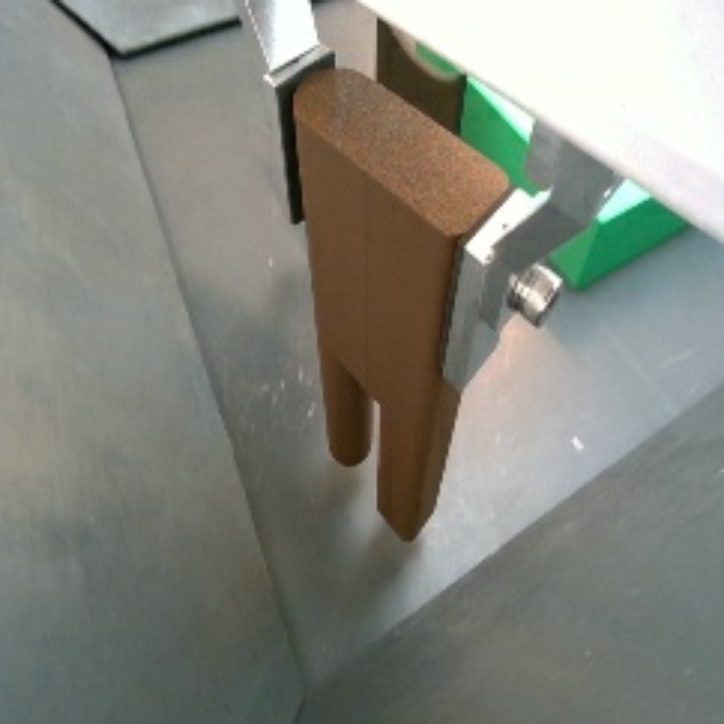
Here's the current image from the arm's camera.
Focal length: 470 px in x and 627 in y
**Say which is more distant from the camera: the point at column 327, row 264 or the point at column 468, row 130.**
point at column 468, row 130

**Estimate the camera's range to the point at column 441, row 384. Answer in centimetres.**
14.3

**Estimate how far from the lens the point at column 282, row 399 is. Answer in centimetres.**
29.2

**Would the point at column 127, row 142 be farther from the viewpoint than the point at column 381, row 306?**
yes

